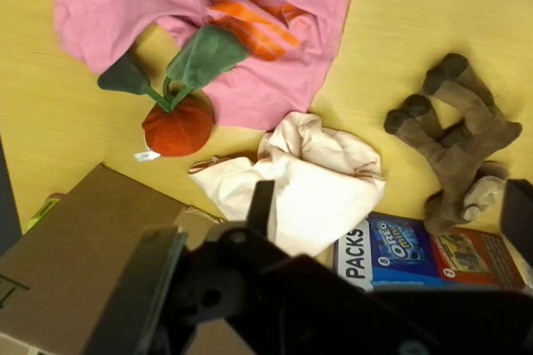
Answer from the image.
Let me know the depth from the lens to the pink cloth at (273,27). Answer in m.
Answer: 0.459 m
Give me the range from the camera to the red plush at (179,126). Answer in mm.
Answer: 481 mm
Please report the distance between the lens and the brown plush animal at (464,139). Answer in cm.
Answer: 47.7 cm
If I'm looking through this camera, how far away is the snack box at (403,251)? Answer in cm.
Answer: 53.2 cm
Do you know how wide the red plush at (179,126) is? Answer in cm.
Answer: 5.7 cm
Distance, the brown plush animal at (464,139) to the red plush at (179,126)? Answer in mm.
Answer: 329 mm
